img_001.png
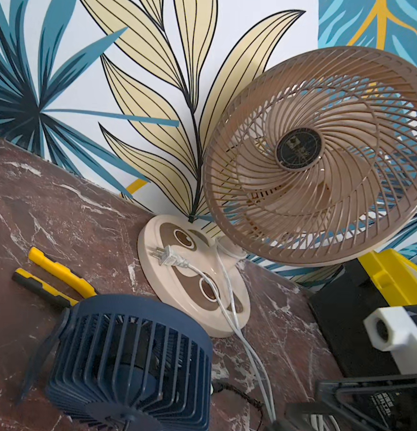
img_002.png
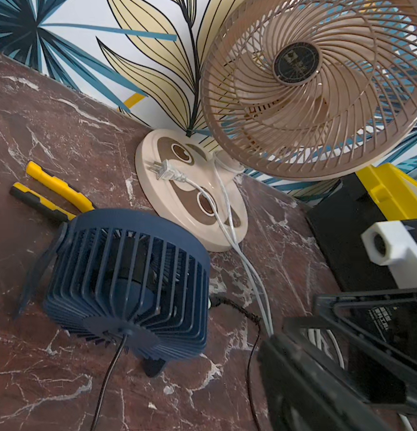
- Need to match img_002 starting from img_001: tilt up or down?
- Down
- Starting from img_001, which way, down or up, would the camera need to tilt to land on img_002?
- Down
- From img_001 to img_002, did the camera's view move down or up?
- Down
